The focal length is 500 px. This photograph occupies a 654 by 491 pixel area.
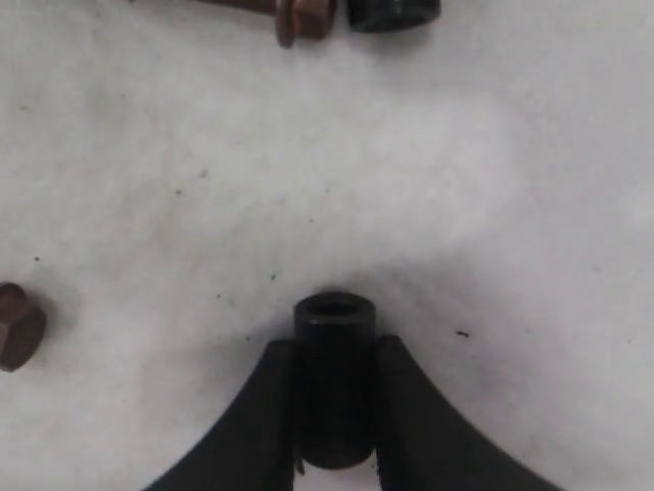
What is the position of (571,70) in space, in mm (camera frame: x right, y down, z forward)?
(49, -31, 103)

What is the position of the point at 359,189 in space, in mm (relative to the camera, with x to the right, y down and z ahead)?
(6, -7, 107)

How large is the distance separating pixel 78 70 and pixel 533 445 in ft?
0.433

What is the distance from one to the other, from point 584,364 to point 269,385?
0.076 metres

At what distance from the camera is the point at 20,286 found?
110 millimetres

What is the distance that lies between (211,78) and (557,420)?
0.112 m

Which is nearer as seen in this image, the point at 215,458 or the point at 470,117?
the point at 215,458

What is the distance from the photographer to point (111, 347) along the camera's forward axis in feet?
0.369

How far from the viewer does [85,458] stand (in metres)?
0.117

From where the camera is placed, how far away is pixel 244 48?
99 millimetres

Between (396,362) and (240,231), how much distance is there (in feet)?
0.139

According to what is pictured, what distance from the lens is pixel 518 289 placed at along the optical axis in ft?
0.375

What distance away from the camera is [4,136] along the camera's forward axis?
0.099 m

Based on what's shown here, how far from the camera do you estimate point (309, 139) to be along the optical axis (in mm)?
104

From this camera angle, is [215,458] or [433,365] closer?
[215,458]

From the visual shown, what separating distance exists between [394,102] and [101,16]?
0.059 metres

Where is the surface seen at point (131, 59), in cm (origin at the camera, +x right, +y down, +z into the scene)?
(-3.9, -3.2, 9.8)

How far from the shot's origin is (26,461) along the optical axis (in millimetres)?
117

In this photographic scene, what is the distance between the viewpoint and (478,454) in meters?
0.073

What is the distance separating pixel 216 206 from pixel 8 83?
0.149 ft
